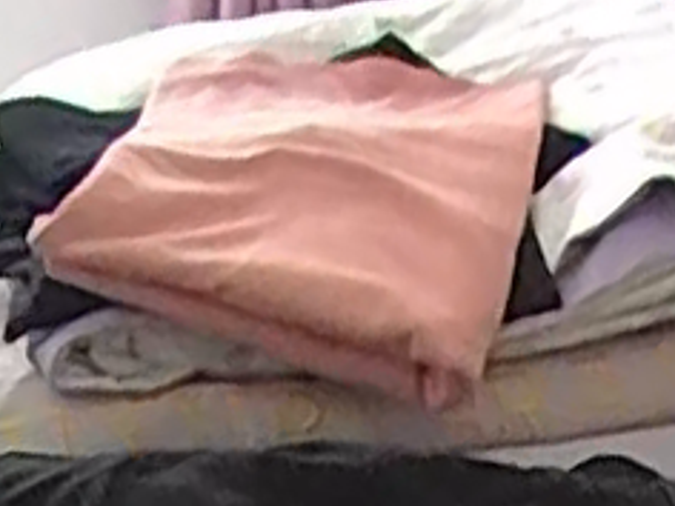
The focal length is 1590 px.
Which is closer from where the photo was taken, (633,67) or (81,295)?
(81,295)

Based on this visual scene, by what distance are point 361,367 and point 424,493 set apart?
19.1 centimetres

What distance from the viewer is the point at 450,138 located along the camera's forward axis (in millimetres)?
982

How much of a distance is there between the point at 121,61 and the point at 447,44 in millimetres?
242

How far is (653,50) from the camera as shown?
1.086 meters

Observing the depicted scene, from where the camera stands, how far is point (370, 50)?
1144 millimetres

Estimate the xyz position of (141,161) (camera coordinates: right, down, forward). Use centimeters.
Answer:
(-10.7, -5.0, 86.7)

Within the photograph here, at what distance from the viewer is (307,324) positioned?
2.748 feet

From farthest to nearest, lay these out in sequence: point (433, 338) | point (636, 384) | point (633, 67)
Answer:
point (633, 67), point (636, 384), point (433, 338)

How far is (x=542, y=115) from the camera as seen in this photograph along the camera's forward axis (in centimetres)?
101.9

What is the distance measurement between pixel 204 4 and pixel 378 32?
4.033 feet

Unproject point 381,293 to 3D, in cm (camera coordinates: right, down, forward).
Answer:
(2.2, 2.0, 80.3)

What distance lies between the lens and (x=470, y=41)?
119.0 centimetres

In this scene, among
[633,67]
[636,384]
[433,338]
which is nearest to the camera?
[433,338]

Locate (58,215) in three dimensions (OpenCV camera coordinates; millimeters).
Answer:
(-141, -19, 799)

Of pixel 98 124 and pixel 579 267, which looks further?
pixel 98 124

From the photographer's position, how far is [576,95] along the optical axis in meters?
1.045

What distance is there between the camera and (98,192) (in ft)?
2.682

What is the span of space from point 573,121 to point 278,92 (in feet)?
0.638

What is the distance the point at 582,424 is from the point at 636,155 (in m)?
0.158

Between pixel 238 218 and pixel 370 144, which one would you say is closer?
pixel 238 218

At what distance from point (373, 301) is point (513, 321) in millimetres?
101

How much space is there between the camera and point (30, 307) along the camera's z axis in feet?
2.761
